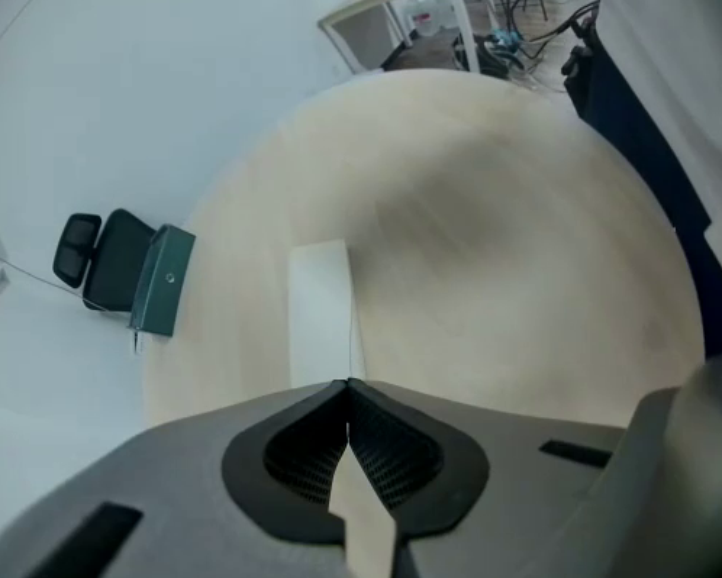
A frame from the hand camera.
the spot at (396, 274) further from lens than the spot at (176, 313)
Reply YES or NO.
Answer:
NO
Looking at this photo, what's the depth of the spot at (371, 335), in inches?
Answer:
6.8in
Is the spot at (366, 368) nearer to the point the photo was taken from than the spot at (270, 152)? Reply YES or NO.
Answer:
YES
How far away from the viewer does the spot at (534, 177) sit, in inches?
Answer:
5.7in
distance from camera to the spot at (286, 364), in inches?
Answer:
8.0in
The spot at (366, 368) is how far from the spot at (176, 313), in inches?
Answer:
17.3in
Could you work out the distance between the spot at (534, 177) and the spot at (286, 364), in inches?
Answer:
10.9in
